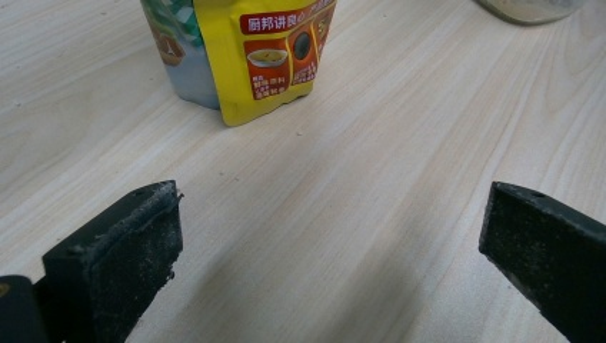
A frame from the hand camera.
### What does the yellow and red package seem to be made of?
Flexible plastic

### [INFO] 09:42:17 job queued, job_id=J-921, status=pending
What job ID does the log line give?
J-921

### the point at 502,256 or the pouch at 250,49 nearer to camera
the point at 502,256

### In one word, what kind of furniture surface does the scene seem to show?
Table

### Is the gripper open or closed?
The gripper is open.

### What's the range from the camera to the point at 20,160?
around 12.7 cm

